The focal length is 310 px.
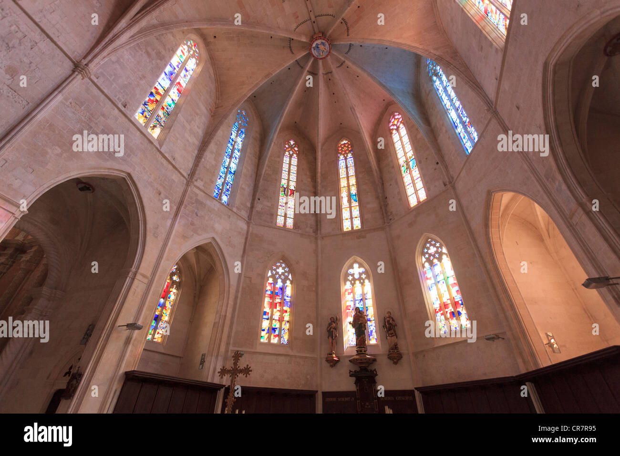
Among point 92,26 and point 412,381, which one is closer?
point 92,26

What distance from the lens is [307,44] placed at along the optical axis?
14953 mm

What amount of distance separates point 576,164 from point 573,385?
480 cm

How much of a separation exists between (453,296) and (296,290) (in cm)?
610

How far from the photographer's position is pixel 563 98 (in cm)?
674

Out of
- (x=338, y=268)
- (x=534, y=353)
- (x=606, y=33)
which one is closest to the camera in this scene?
(x=606, y=33)

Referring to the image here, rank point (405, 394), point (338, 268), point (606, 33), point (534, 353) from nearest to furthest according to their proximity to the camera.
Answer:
point (606, 33) < point (534, 353) < point (405, 394) < point (338, 268)

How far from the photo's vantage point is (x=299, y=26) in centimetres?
1384

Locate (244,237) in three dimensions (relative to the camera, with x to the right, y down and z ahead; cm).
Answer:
(-285, 41, 1361)

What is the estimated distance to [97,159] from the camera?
27.0 ft

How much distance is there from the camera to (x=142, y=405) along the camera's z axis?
8461mm

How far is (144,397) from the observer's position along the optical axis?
28.0 feet

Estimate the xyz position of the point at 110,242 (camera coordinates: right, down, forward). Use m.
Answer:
(-7.76, 0.57, 12.09)

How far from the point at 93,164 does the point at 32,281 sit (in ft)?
23.8

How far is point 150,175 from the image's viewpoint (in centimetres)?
985

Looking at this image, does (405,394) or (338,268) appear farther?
(338,268)

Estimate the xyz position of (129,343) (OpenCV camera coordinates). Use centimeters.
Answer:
(-488, 312, 841)

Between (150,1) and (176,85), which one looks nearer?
(150,1)

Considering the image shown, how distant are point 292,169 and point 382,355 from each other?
33.8 feet

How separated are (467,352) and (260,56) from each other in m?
14.7

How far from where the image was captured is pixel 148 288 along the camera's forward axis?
30.4ft

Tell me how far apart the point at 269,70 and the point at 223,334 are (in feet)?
38.9

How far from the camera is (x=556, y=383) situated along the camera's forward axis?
23.7ft
